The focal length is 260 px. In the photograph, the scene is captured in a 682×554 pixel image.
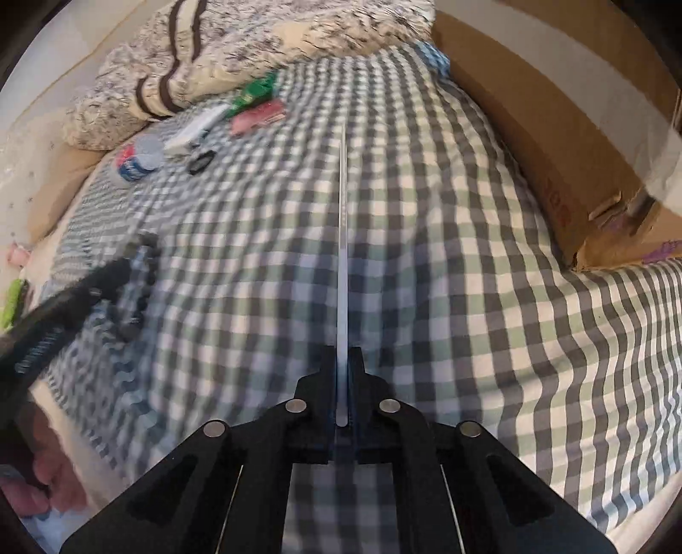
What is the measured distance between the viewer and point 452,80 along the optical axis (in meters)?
0.20

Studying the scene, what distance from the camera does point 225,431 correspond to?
6.2 centimetres

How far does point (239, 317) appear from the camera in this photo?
0.14 m

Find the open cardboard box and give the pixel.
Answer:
[554,107]

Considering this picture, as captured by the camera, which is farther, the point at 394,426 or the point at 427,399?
the point at 427,399

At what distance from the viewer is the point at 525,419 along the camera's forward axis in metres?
0.08

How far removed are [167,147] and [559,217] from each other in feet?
1.40

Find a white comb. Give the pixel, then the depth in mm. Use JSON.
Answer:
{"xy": [342, 239], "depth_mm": 139}

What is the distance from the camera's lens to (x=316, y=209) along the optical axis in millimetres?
162

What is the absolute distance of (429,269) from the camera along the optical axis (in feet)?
0.41

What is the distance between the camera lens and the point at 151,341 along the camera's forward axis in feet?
0.48

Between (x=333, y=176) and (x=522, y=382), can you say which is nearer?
(x=522, y=382)

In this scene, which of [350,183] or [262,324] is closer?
[262,324]

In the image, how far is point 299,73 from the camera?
29.3 cm

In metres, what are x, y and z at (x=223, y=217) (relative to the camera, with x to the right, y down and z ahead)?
(-0.089, -0.052, 0.181)

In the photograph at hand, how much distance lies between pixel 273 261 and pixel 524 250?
145 mm

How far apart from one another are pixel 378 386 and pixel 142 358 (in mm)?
164

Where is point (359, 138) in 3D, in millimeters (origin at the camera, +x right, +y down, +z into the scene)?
(15, -120, 191)

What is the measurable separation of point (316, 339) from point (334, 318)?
0.01 m
